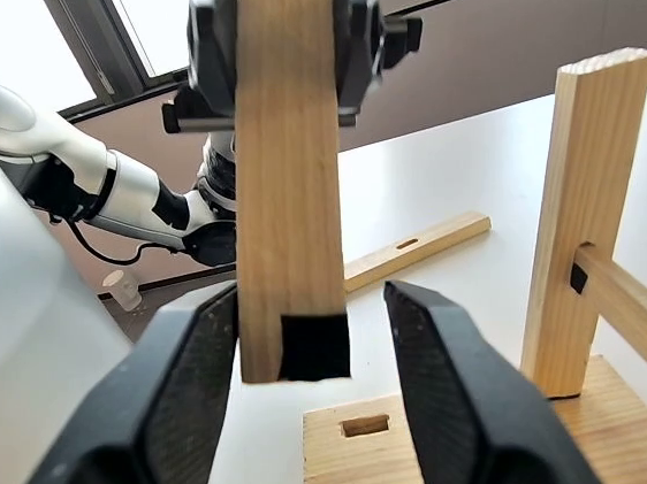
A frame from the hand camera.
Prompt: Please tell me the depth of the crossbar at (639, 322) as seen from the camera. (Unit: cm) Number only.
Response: 15.6

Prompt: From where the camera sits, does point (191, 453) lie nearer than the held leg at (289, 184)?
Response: yes

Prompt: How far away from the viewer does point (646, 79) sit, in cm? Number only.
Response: 16.6

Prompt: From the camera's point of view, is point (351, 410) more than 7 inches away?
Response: yes

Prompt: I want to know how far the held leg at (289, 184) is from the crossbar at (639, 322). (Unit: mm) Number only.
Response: 171

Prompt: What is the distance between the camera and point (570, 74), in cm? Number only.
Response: 16.7

